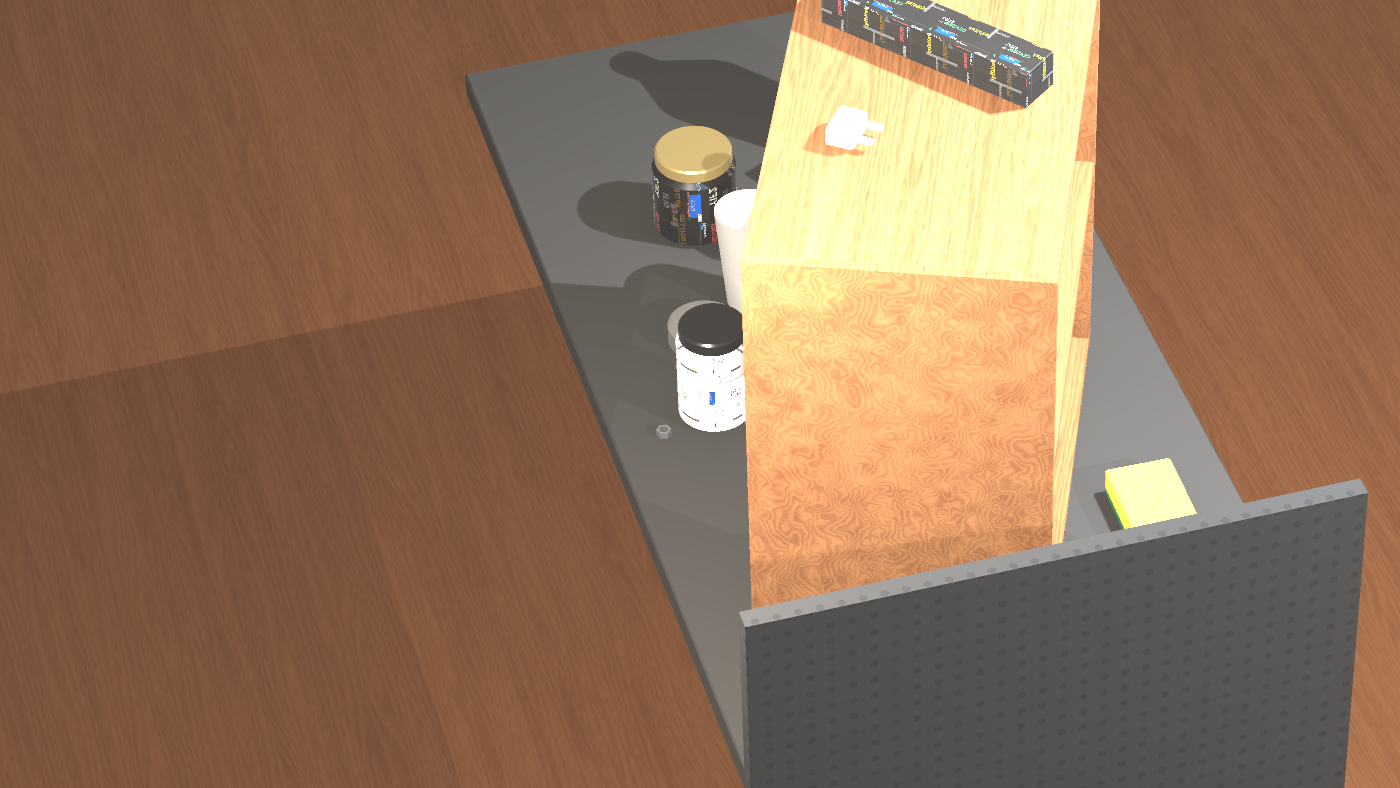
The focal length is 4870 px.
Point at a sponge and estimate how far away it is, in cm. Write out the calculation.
Pixel: (1147, 493)
Opposite edges: (1109, 501), (1182, 485)
Span in pixels = sqrt((1182 - 1109)^2 + (501 - 485)^2) = 75 px
Actual span: about 7.2 cm
Distance = focal length * actual span / span in pixels = 4870 * 7.2 / 75 = 467.5 cm
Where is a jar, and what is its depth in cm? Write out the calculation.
Pixel: (711, 367)
Opposite edges: (708, 303), (712, 431)
Span in pixels = sqrt((712 - 708)^2 + (431 - 303)^2) = 128 px
Actual span: about 12.6 cm
Distance = focal length * actual span / span in pixels = 4870 * 12.6 / 128 = 479.4 cm
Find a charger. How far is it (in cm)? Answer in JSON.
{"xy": [850, 128], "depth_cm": 433.4}
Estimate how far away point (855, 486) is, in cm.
438.5
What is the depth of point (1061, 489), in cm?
466.0
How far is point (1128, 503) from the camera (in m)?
4.62
